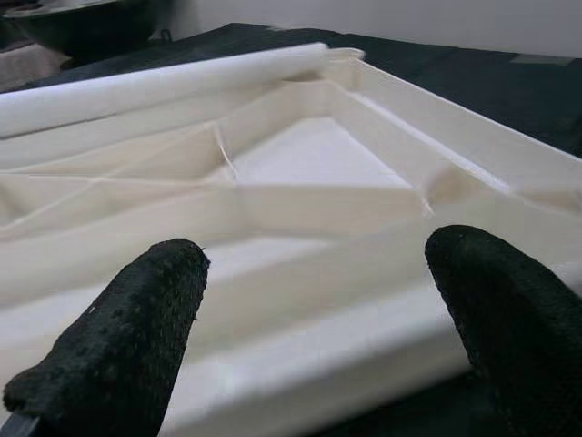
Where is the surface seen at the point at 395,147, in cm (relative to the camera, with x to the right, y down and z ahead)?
(6.3, -4.6, 22.4)

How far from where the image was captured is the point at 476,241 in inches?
3.29

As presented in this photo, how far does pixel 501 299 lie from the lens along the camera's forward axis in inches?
2.82

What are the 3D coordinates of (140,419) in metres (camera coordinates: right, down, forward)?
(-0.027, 0.035, 0.063)

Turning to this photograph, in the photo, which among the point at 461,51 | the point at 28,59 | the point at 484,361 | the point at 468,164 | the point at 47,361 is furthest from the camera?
the point at 28,59

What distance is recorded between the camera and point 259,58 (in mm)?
304

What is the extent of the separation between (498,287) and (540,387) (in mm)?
19

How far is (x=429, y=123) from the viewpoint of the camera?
214mm

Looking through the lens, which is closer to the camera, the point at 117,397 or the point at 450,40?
the point at 117,397

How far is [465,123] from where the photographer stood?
0.192 metres

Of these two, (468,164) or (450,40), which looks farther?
(450,40)

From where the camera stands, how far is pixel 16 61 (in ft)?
2.899

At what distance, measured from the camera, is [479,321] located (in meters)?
0.077

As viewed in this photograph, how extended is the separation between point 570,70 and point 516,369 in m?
0.413

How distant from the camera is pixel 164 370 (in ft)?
0.233

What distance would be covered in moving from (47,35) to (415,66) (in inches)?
33.41

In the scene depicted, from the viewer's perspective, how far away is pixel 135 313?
0.212ft

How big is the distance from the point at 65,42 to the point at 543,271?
3.409 ft

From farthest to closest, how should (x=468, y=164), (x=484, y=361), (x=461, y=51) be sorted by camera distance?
(x=461, y=51) → (x=468, y=164) → (x=484, y=361)

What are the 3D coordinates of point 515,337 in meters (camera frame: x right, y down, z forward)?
(0.042, 0.022, 0.068)

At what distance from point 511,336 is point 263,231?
12.8 cm

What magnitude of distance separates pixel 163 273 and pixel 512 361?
0.072m
